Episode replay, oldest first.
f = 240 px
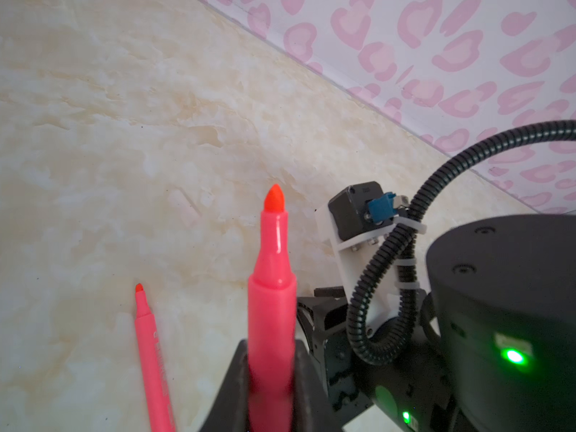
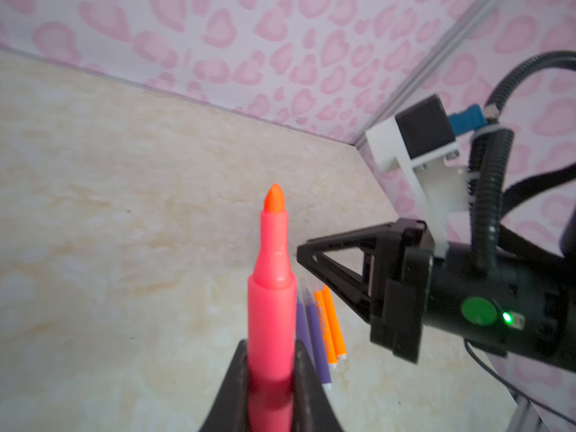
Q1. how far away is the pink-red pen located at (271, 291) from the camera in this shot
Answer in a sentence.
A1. The pink-red pen located at (271, 291) has a depth from the camera of 7.1 centimeters.

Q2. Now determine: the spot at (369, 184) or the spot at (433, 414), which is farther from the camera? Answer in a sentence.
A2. Of the two, the spot at (369, 184) and the spot at (433, 414), the farther is the spot at (369, 184).

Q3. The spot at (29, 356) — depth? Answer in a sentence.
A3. Relative to the camera, the spot at (29, 356) sits at a depth of 18.2 centimeters.

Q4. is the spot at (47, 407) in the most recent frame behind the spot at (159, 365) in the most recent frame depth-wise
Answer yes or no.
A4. No

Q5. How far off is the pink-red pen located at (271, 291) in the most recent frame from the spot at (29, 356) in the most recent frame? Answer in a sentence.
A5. The straight-line distance between the spot at (29, 356) in the most recent frame and the pink-red pen located at (271, 291) in the most recent frame is 25.1 centimeters.

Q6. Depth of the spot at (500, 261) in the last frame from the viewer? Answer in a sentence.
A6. From the lens, the spot at (500, 261) in the last frame is about 15.1 centimeters away.

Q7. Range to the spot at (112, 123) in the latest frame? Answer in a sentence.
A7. Seen from the camera, the spot at (112, 123) in the latest frame lies at a depth of 34.4 centimeters.

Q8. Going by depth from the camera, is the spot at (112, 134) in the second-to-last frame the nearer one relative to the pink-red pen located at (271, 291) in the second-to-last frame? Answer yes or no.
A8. No

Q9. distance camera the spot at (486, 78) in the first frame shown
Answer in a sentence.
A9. Along the camera's viewing axis, the spot at (486, 78) in the first frame shown is 44.6 centimeters out.

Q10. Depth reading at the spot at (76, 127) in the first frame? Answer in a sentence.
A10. The depth of the spot at (76, 127) in the first frame is 22.4 centimeters.

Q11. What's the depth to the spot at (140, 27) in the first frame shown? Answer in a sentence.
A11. From where the picture was taken, the spot at (140, 27) in the first frame shown is about 30.1 centimeters away.

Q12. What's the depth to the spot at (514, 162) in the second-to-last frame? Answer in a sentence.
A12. Measured from the camera, the spot at (514, 162) in the second-to-last frame is 57.7 centimeters away.

